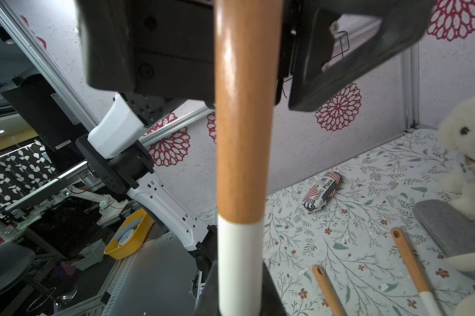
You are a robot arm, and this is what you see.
**which of the striped packet near (x=322, y=190) and the grey slab near (x=454, y=233) does the camera see from farther away
Reply in plain English.**
Of the striped packet near (x=322, y=190) and the grey slab near (x=454, y=233), the one with the larger depth is the striped packet.

**The striped packet near (x=322, y=190) length? Roughly is fine. Reply in plain English.**
The physical length of the striped packet near (x=322, y=190) comes to roughly 0.16 m.

